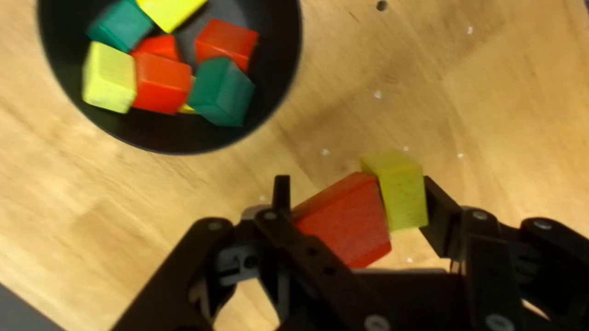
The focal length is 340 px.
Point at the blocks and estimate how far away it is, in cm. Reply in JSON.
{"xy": [160, 85], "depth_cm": 25.1}
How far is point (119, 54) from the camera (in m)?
0.24
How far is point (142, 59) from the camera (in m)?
0.25
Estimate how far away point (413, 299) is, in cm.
8.5
